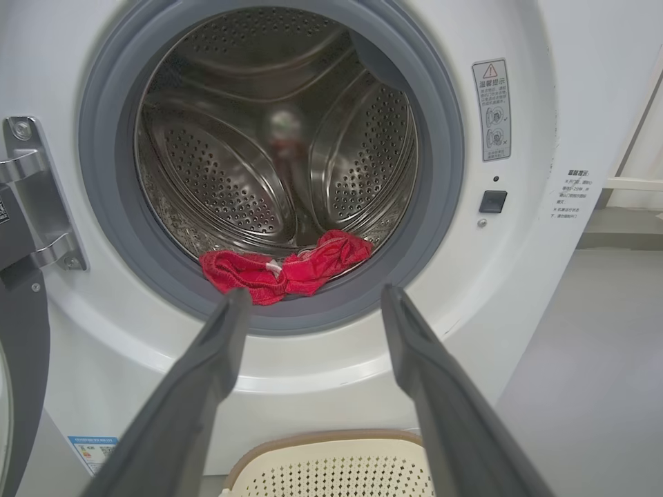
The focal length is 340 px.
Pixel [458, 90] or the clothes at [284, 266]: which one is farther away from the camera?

The clothes at [284, 266]

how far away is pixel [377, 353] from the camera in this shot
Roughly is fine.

40 centimeters

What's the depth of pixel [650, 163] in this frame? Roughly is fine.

125 centimeters

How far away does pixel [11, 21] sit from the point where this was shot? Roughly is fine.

20 centimeters

